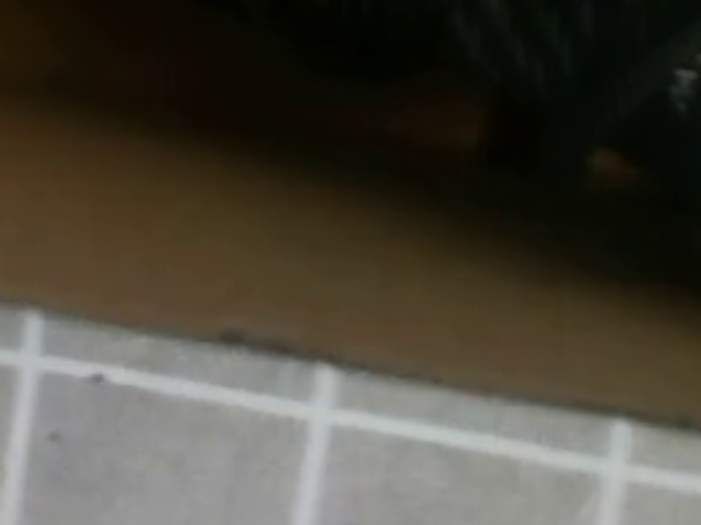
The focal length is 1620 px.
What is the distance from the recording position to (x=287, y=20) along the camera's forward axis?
19.0cm

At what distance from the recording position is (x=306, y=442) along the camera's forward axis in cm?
26.7

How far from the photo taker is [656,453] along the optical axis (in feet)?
0.853

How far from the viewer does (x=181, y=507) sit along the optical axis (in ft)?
0.888

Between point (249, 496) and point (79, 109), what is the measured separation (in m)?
0.078

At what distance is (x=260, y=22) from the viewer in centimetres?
19.4

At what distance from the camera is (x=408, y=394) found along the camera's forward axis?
26.3 cm

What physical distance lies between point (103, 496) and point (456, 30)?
0.130m

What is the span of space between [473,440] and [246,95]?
0.067 meters

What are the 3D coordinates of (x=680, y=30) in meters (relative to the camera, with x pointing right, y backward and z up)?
(0.032, -0.154, 0.022)

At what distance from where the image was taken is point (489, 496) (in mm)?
264

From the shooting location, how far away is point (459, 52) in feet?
0.567

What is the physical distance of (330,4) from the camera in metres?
0.183

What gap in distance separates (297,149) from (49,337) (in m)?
0.069

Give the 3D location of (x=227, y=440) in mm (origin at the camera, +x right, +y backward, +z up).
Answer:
(-20, -268, -29)

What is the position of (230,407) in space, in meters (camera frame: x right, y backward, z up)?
(-0.019, -0.267, -0.024)
